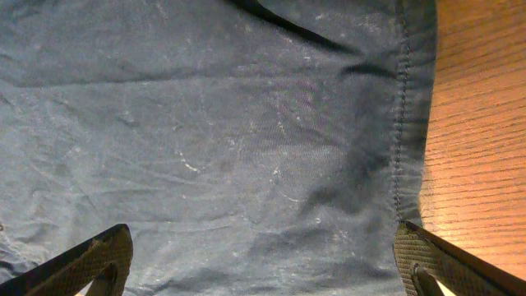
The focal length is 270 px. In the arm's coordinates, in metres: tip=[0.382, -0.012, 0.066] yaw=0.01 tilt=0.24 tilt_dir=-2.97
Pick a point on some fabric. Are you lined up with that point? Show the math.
Fabric: pixel (214, 119)
Going straight down, the gripper lands at: (292, 147)
Gap right in the image ≈ -0.050 m
Gap up in the image ≈ 0.013 m
Image right, in the arm's axes = (cos(yaw), sin(yaw)) = (cos(0.01), sin(0.01)) = (1.000, 0.010)
Image up, in the arm's axes = (-sin(yaw), cos(yaw)) = (-0.010, 1.000)
Move = gap right × image right + gap up × image up = -0.050 × (1.000, 0.010) + 0.013 × (-0.010, 1.000) = (-0.050, 0.012) m
Target = tip + move = (0.382, -0.012) + (-0.050, 0.012) = (0.332, 0.000) m
Distance to move = √((-0.050)² + 0.012²) = 0.051 m
Lined up (within 0.02 m)? 0.051 ≥ 0.02, so no
